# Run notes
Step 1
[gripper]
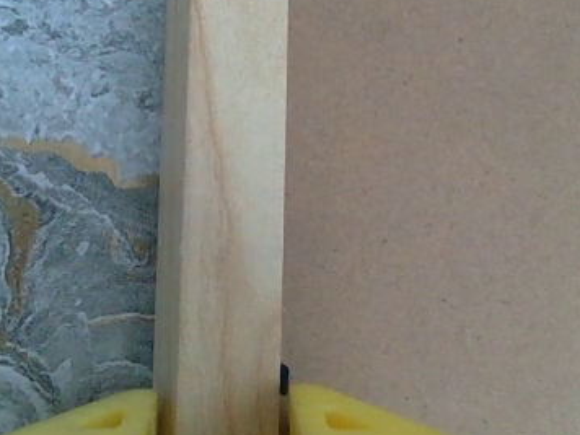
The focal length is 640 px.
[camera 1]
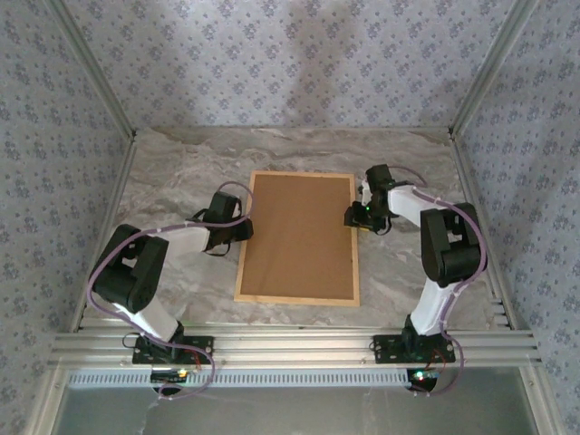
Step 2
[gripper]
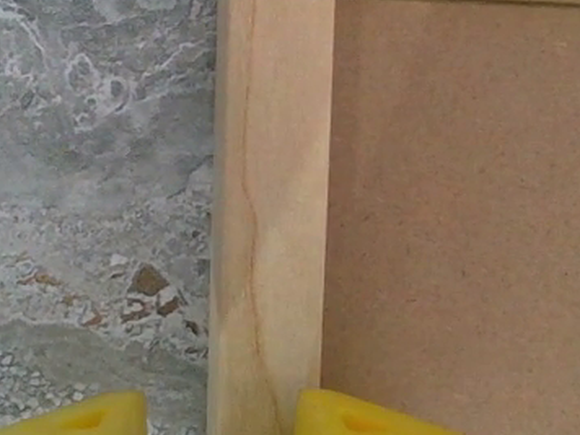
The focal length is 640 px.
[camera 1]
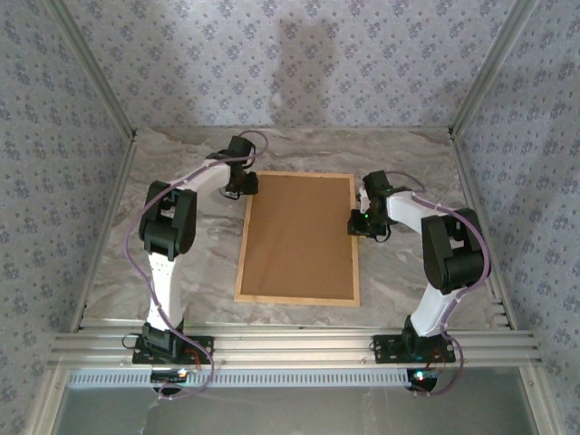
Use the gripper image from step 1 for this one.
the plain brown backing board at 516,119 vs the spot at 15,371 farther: The plain brown backing board at 516,119
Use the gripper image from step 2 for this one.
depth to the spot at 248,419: 3.8 inches
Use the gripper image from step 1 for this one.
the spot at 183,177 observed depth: 3.4 inches
